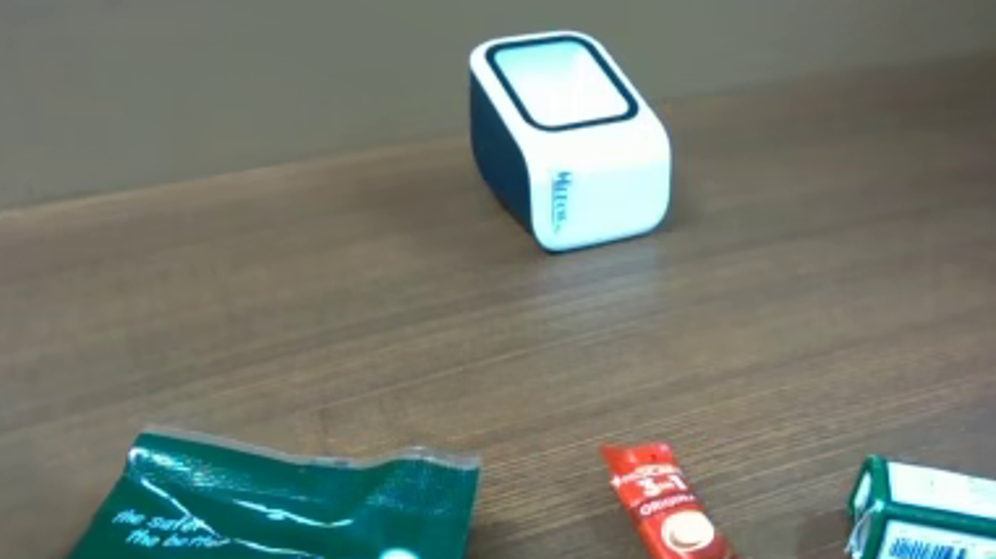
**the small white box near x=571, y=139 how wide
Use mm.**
114

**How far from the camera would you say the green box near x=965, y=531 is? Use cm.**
28.1

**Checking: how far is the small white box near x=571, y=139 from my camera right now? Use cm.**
46.2

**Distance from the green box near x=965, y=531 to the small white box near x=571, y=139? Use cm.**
28.2

